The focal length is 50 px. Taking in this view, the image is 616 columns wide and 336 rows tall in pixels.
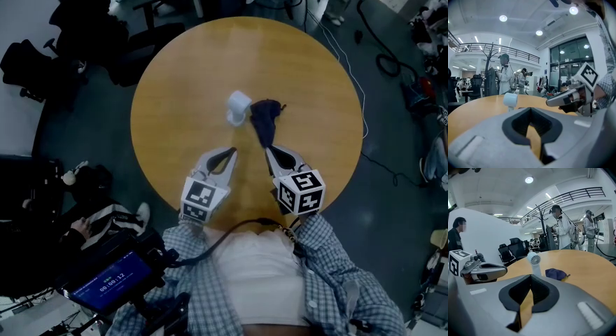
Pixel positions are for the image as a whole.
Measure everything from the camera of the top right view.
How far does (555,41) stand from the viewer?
3045 mm

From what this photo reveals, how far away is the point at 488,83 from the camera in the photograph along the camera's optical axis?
27.87 inches

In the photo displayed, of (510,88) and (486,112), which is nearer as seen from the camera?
(486,112)

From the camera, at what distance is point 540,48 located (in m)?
4.225

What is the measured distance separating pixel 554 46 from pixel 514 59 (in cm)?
359.7

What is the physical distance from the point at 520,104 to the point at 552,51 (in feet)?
16.837

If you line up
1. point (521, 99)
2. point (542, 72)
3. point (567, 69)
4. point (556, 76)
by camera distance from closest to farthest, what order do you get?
1. point (521, 99)
2. point (567, 69)
3. point (556, 76)
4. point (542, 72)

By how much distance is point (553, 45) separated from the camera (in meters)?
3.407

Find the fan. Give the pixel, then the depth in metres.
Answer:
[510, 99], 0.179 metres

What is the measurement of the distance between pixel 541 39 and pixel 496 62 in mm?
4413

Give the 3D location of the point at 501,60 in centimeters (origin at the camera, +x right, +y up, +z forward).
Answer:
(-65.2, 51.1, 90.7)

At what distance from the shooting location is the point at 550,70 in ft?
13.795

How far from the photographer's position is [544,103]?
1.652 feet

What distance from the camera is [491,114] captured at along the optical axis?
9.27 inches

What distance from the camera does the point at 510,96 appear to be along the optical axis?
18.6 cm

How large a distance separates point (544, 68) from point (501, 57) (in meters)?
4.001

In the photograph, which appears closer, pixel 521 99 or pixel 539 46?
pixel 521 99

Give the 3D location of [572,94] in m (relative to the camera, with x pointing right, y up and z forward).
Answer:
(0.111, -0.027, 0.114)
